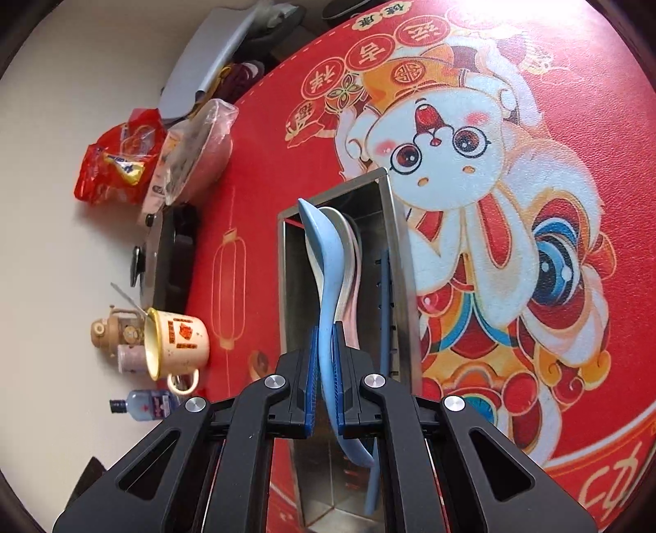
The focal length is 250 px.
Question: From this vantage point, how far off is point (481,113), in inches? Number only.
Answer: 5.3

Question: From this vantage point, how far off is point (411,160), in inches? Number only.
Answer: 6.8

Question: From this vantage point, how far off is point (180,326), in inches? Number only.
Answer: 11.5

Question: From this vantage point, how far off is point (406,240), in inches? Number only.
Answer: 6.2

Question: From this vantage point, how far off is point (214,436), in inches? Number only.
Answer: 2.4

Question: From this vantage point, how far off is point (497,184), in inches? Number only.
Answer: 5.1

